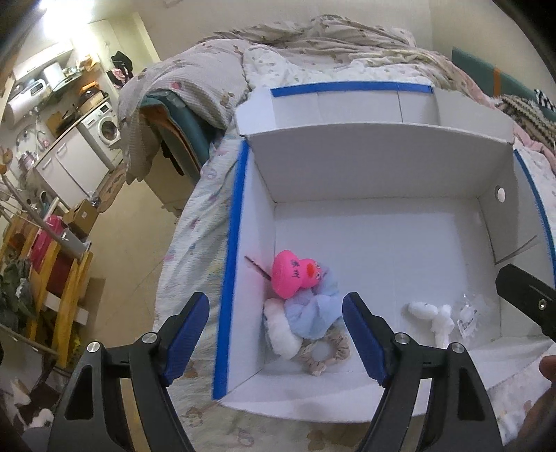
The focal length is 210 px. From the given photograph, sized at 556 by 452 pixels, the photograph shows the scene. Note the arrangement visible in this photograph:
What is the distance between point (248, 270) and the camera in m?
0.177

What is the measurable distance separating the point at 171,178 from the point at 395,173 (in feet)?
2.727

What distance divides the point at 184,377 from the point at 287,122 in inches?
17.56

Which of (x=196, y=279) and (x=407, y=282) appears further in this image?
(x=196, y=279)

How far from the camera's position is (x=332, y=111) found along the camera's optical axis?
342mm

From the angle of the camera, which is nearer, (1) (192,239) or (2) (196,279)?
(2) (196,279)

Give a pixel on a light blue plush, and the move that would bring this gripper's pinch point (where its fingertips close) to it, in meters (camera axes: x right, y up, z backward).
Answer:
[313,309], offset (0.033, -0.029, -0.048)

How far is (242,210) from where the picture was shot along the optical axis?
171 mm

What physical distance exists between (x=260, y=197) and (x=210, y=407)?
0.258 metres

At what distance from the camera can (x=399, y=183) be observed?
0.746 ft

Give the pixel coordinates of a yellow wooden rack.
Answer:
(65, 296)

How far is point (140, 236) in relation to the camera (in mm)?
1134

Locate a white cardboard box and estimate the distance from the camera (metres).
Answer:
(382, 167), 0.208 metres

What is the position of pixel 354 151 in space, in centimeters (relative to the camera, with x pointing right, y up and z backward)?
(8.0, 8.6, -19.3)

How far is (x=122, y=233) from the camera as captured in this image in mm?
1211

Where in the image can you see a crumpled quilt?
[330,38]

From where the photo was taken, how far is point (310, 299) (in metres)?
0.195

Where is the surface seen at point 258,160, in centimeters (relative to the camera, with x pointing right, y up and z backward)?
(-1.8, 8.0, -21.6)

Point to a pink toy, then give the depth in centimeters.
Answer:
(295,275), 18.5 centimeters

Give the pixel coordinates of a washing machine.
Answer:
(105, 127)

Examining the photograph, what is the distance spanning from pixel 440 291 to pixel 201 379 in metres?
0.309

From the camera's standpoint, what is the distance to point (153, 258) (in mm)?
1002

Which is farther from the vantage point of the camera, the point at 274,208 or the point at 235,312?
the point at 274,208
